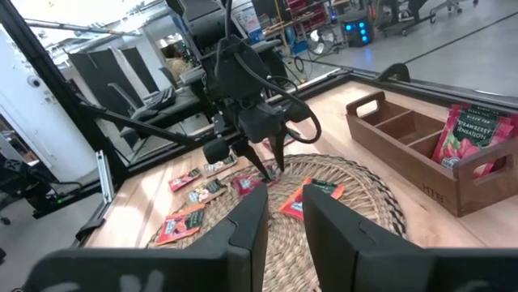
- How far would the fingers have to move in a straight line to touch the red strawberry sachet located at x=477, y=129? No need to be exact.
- 28cm
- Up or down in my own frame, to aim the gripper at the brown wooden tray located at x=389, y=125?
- down
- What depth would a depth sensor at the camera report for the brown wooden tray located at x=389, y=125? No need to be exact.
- 39cm
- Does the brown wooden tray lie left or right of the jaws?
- right
